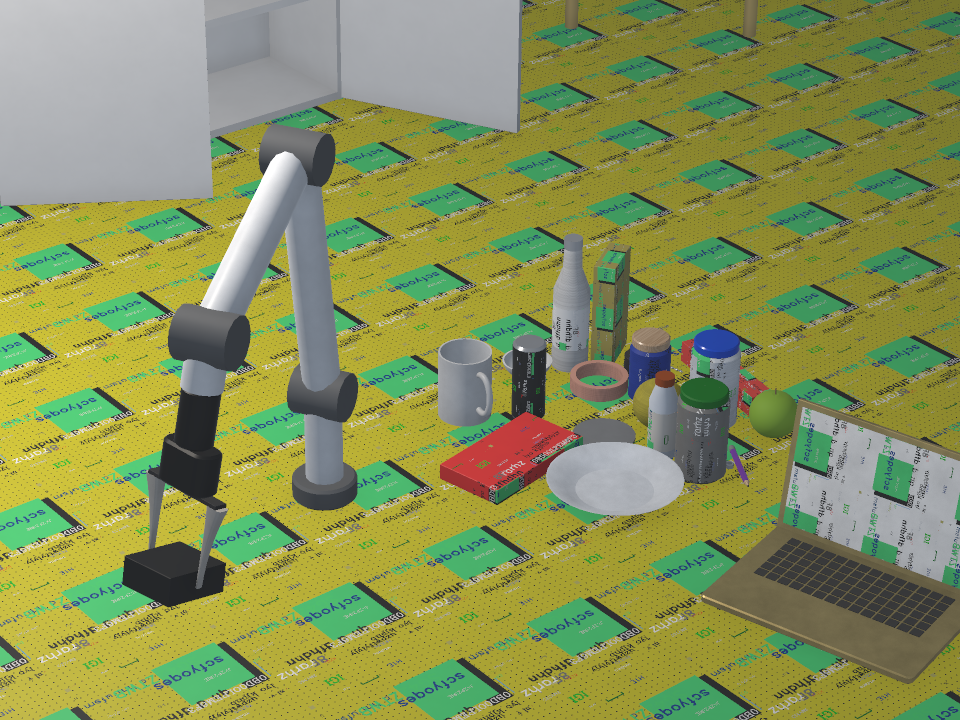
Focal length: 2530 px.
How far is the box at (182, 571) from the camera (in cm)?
334.8
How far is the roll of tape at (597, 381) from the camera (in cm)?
408.4
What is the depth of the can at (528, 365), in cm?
407.4
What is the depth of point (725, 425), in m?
3.800
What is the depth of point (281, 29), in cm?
515.7
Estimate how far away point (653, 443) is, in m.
3.888
